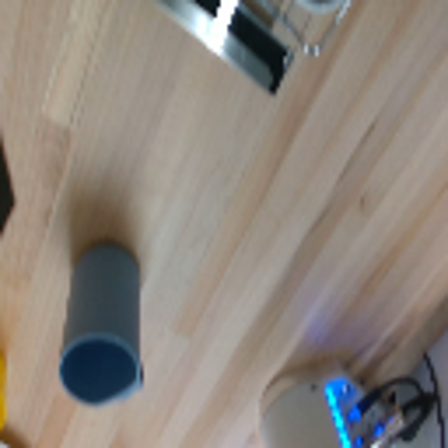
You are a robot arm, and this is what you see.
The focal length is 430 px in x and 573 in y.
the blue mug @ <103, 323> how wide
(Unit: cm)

6.7 centimetres

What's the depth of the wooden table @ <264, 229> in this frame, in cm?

50.1 centimetres

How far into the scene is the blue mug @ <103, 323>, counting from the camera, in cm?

41.9 centimetres

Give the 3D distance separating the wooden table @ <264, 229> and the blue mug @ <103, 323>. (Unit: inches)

7.7 inches

